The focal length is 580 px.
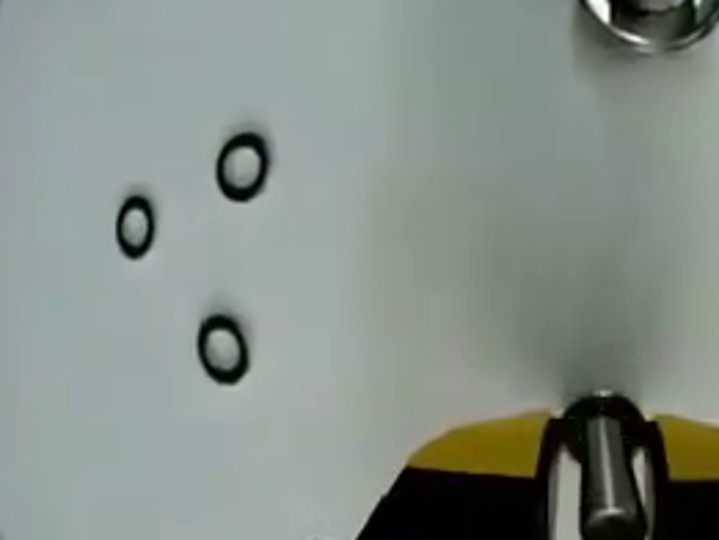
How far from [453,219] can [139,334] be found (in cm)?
10.8

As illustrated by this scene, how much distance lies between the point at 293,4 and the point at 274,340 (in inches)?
3.71

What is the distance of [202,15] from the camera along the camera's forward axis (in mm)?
173

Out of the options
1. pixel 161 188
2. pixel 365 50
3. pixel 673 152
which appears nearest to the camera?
pixel 673 152

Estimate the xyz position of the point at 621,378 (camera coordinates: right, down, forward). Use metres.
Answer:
(0.059, 0.027, 0.126)

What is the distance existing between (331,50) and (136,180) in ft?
0.252

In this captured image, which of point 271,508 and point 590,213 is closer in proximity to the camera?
point 590,213

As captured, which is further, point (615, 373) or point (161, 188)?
point (161, 188)

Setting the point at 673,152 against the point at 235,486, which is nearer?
the point at 673,152

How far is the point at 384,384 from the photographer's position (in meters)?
0.147

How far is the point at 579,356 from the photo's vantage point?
129 mm

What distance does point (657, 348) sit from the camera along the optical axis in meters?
0.123

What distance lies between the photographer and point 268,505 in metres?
0.161

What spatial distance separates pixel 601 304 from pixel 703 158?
43 millimetres

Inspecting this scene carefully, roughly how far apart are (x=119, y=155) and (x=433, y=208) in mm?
110

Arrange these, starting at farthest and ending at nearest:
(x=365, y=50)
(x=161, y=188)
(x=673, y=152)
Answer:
(x=161, y=188) → (x=365, y=50) → (x=673, y=152)

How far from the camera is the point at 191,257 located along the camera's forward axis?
170 millimetres

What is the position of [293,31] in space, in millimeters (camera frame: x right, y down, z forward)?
(-22, -66, 160)

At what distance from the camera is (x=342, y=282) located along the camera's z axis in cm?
15.1

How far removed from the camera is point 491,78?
138mm

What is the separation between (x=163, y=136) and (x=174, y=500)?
11.2 centimetres

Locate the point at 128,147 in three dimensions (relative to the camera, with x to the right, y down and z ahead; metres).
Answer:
(-0.079, -0.035, 0.182)

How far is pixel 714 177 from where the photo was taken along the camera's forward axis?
117mm
